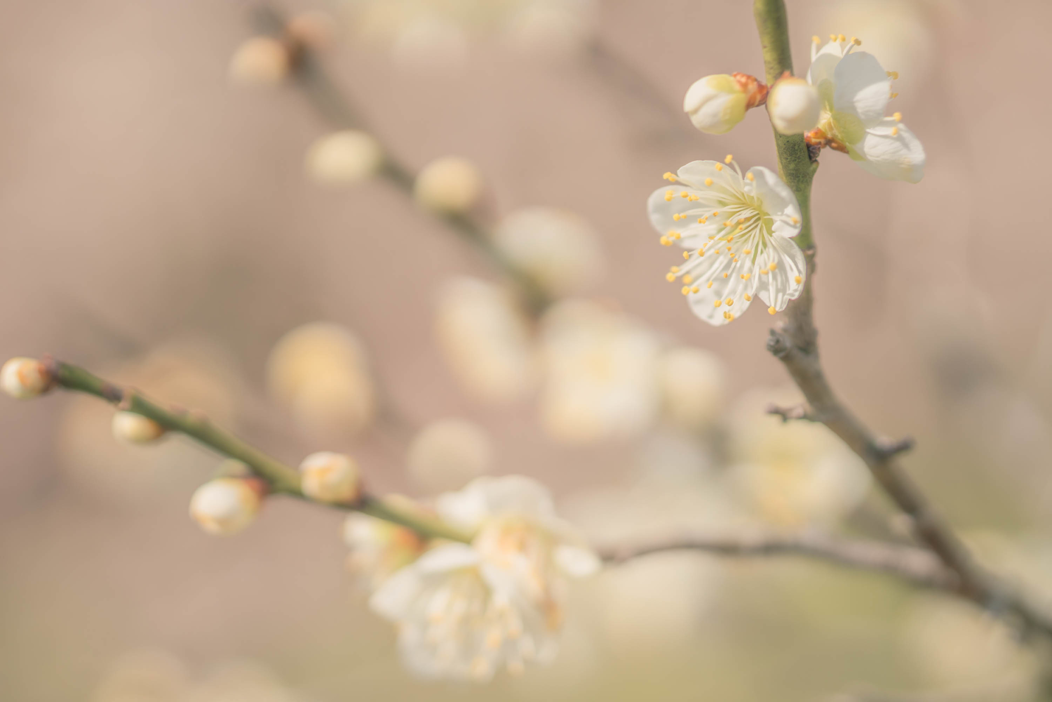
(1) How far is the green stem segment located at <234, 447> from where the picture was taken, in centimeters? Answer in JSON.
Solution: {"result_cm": 11.8}
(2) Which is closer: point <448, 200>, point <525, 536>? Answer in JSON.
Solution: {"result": "point <525, 536>"}
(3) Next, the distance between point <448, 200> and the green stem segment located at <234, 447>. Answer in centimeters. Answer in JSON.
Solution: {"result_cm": 7.9}
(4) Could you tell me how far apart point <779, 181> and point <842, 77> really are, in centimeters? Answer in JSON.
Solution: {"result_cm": 1.5}
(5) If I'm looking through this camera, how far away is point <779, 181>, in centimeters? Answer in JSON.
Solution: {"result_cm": 8.8}
